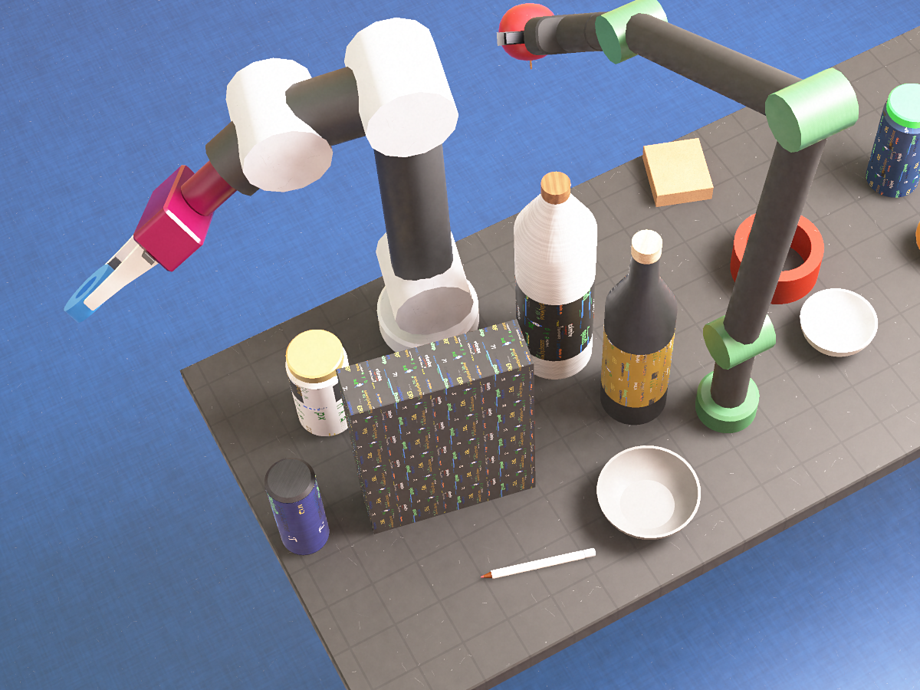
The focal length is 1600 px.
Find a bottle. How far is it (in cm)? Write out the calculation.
Position in the image: (556, 278)
Endpoints: (515, 275), (595, 275)
Apparent size = 595 - 515 = 80 px
Real size ≈ 8.5 cm
Depth = focal length × real size / apparent size = 1600 × 8.5 / 80 = 170.0 cm
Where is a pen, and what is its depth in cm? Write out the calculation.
Position in the image: (540, 563)
Endpoints: (481, 577), (595, 551)
Apparent size = √((595 - 481)² + (577 - 551)²) = 117 px
Real size ≈ 12.7 cm
Depth = focal length × real size / apparent size = 1600 × 12.7 / 117 = 173.7 cm
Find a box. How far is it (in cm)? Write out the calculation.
Position in the image: (677, 172)
Endpoints: (647, 176), (707, 168)
Apparent size = √((707 - 647)² + (176 - 168)²) = 61 px
Real size ≈ 7.4 cm
Depth = focal length × real size / apparent size = 1600 × 7.4 / 61 = 194.1 cm
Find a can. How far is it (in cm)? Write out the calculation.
Position in the image: (297, 505)
Endpoints: (273, 512), (321, 500)
Apparent size = √((321 - 273)² + (512 - 500)²) = 49 px
Real size ≈ 5.2 cm
Depth = focal length × real size / apparent size = 1600 × 5.2 / 49 = 169.8 cm
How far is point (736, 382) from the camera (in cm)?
174.0
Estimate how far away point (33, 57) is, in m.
3.288
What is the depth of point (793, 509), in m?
1.756
